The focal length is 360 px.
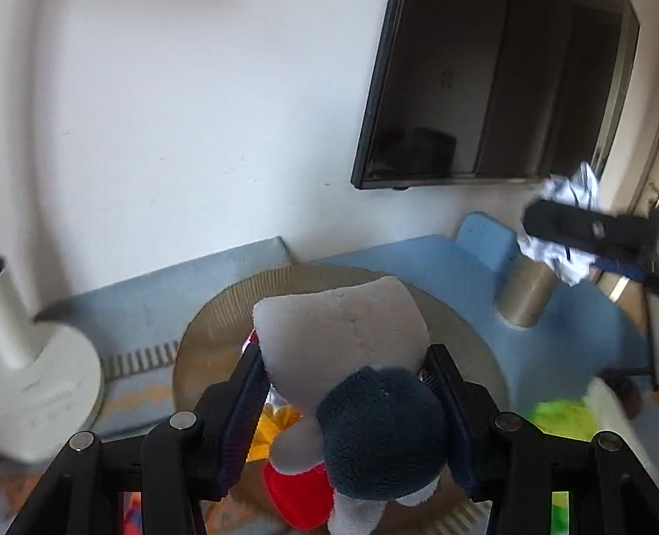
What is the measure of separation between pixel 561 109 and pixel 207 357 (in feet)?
2.03

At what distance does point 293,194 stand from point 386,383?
36.4 cm

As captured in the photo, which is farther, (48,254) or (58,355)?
(48,254)

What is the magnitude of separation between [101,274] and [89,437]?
1.086 ft

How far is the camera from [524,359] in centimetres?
38.7

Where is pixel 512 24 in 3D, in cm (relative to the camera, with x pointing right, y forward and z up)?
(21.4, 31.3, 28.8)

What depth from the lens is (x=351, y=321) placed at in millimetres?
109

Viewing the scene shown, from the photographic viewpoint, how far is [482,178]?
1.455ft

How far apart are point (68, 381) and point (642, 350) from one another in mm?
722

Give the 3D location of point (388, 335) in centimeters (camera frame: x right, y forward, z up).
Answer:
(1.8, 10.8, -2.1)

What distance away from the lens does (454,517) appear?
0.22 m

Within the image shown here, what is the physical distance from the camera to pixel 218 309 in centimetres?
29.1

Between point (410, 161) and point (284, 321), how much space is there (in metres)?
0.29

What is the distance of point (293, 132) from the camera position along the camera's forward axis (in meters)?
0.38

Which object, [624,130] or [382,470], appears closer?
[382,470]

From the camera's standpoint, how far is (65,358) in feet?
0.85

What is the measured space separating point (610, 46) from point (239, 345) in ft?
2.74

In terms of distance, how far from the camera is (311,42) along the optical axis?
0.32 meters

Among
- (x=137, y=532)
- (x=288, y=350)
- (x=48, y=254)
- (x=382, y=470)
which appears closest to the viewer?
(x=382, y=470)

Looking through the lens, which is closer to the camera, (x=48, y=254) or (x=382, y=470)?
(x=382, y=470)

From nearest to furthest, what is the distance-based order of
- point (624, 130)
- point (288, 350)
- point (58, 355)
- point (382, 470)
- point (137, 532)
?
1. point (382, 470)
2. point (288, 350)
3. point (137, 532)
4. point (58, 355)
5. point (624, 130)

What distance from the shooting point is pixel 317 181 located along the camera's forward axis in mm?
436

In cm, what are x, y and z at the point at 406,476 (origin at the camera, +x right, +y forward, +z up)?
(1.8, 7.6, -5.1)
